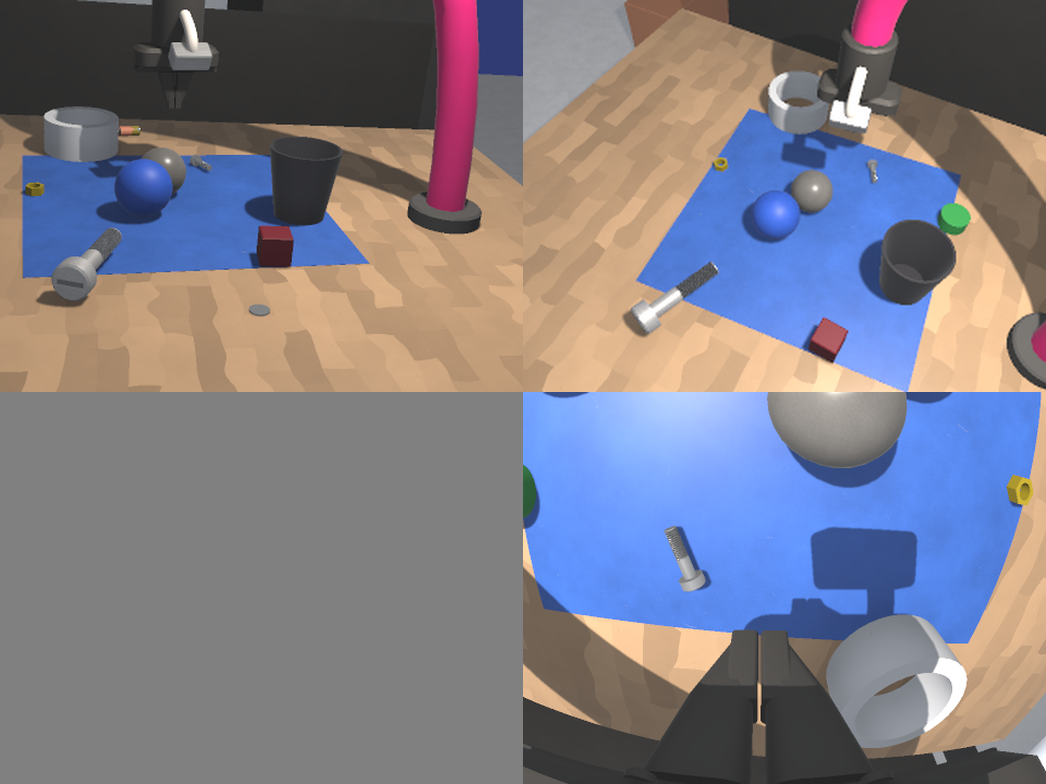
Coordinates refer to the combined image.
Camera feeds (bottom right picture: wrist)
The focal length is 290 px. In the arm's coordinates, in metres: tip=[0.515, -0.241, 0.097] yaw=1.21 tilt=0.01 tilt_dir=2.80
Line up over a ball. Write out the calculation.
Ball: pixel (838, 425)
Going straight down, the gripper lands at: (760, 544)
Offset right in the image ≈ 0.026 m
Offset up in the image ≈ 0.065 m
Image right, in the arm's axes = (cos(yaw), sin(yaw)) = (cos(1.21), sin(1.21)) = (0.353, 0.936)
Image up, in the arm's axes = (-sin(yaw), cos(yaw)) = (-0.936, 0.353)
Move = offset right × image right + offset up × image up = 0.026 × (0.353, 0.936) + 0.065 × (-0.936, 0.353) = (-0.052, 0.047) m
New position = tip + move = (0.515, -0.241) + (-0.052, 0.047) = (0.463, -0.194) m
Length of the move = √((-0.052)² + 0.047²) = 0.070 m
Lined up to begin with (within 0.02 m)? 0.070 ≥ 0.02, so no
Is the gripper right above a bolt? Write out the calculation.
Bolt: pixel (690, 575)
Going straight down, the gripper lands at: (760, 544)
Offset right in the image ≈ -0.041 m
Offset up in the image ≈ -0.016 m
Image right, in the arm's axes = (cos(yaw), sin(yaw)) = (cos(1.21), sin(1.21)) = (0.353, 0.936)
Image up, in the arm's axes = (-sin(yaw), cos(yaw)) = (-0.936, 0.353)
Move = offset right × image right + offset up × image up = -0.041 × (0.353, 0.936) + (-0.016) × (-0.936, 0.353) = (0.001, -0.044) m
New position = tip + move = (0.515, -0.241) + (0.001, -0.044) = (0.516, -0.285) m
Length of the move = √(0.001² + (-0.044)²) = 0.044 m
Lined up (within 0.02 m)? 0.044 ≥ 0.02, so no
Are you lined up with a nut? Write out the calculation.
Nut: pixel (1025, 490)
Going straight down, the gripper lands at: (760, 544)
Offset right in the image ≈ 0.188 m
Offset up in the image ≈ 0.055 m
Image right, in the arm's axes = (cos(yaw), sin(yaw)) = (cos(1.21), sin(1.21)) = (0.353, 0.936)
Image up, in the arm's axes = (-sin(yaw), cos(yaw)) = (-0.936, 0.353)
Move = offset right × image right + offset up × image up = 0.188 × (0.353, 0.936) + 0.055 × (-0.936, 0.353) = (0.015, 0.195) m
New position = tip + move = (0.515, -0.241) + (0.015, 0.195) = (0.530, -0.046) m
Length of the move = √(0.015² + 0.195²) = 0.196 m
Lined up (within 0.02 m)? 0.196 ≥ 0.02, so no
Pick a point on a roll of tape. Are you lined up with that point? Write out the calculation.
Roll of tape: pixel (889, 662)
Going straight down, the gripper lands at: (760, 544)
Offset right in the image ≈ 0.078 m
Offset up in the image ≈ -0.056 m
Image right, in the arm's axes = (cos(yaw), sin(yaw)) = (cos(1.21), sin(1.21)) = (0.353, 0.936)
Image up, in the arm's axes = (-sin(yaw), cos(yaw)) = (-0.936, 0.353)
Move = offset right × image right + offset up × image up = 0.078 × (0.353, 0.936) + (-0.056) × (-0.936, 0.353) = (0.080, 0.053) m
New position = tip + move = (0.515, -0.241) + (0.080, 0.053) = (0.595, -0.188) m
Length of the move = √(0.080² + 0.053²) = 0.096 m
Lined up (within 0.02 m)? 0.096 ≥ 0.02, so no
